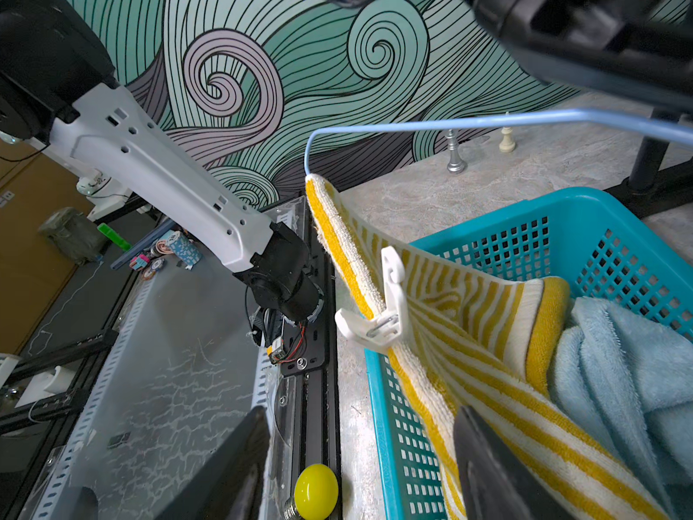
Prompt: How far left/right must the TCP travel to sit in line with the light-blue towel at (638,385)?
(a) right: 19 cm
(b) left: 19 cm
Response: a

Prompt: How far off is the yellow-and-white striped towel at (487,323) from the hand's fingertips?
(a) 16 cm
(b) 23 cm
Response: b

Prompt: Please estimate how far the light-blue towel at (638,385) lies ahead of the gripper tips along its pointing axis.
(a) 15 cm
(b) 50 cm
(c) 27 cm
(d) 8 cm
Response: d

